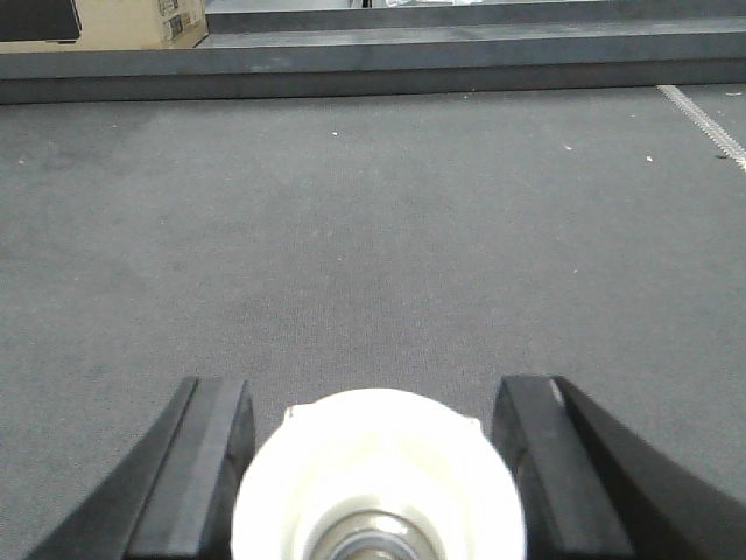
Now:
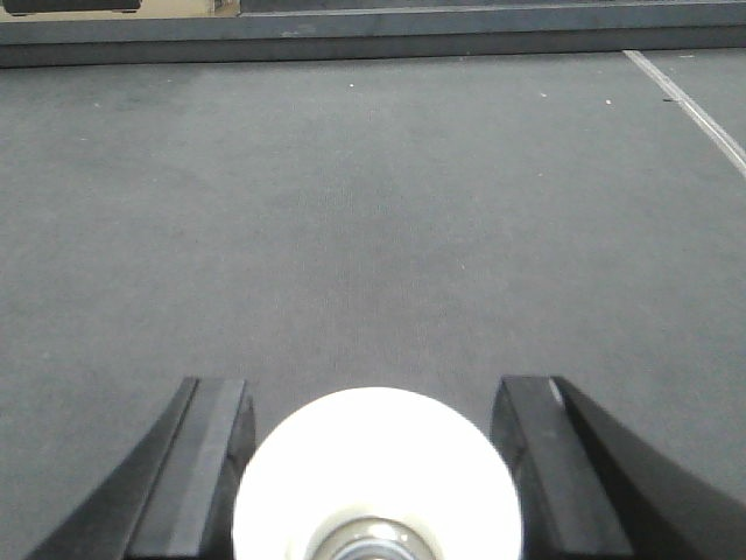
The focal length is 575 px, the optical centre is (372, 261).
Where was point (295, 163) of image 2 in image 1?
[264, 235]
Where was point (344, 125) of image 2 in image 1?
[323, 180]
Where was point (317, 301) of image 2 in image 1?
hidden
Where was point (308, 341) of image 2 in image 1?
hidden
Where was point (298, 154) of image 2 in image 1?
[269, 221]
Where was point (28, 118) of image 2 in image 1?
out of view
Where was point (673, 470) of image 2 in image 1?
on the gripper
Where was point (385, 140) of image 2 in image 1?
[370, 201]
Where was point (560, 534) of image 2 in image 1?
on the gripper
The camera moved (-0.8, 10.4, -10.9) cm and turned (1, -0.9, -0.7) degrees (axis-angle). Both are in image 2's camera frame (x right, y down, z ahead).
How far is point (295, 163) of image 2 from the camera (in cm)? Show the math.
Same point in image 1: (264, 235)
Lens distortion: small
Without the rotation = (264, 235) rotated by (-1, 0.9, 0.7) degrees = (274, 244)
Disparity in y = 244 - 163 = 81 px
Pixels from centre = 244 - 261 = -17 px
Depth = (focal length × move down - pixels from centre × move ahead) / disparity = (575 × 10.4 - (-17) × (-10.9)) / 81 = (5980 - 185.3) / 81 = 5794.7 / 81 = 71.5 cm
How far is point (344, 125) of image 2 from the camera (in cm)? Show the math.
Same point in image 1: (323, 180)
Lens distortion: small
Without the rotation = (323, 180) rotated by (-1, 0.9, 0.7) degrees = (333, 190)
Disparity in y = 190 - 125 = 65 px
Pixels from centre = 190 - 261 = -71 px
Depth = (focal length × move down - pixels from centre × move ahead) / disparity = (575 × 10.4 - (-71) × (-10.9)) / 65 = (5980 - 773.9) / 65 = 5206.1 / 65 = 80.1 cm
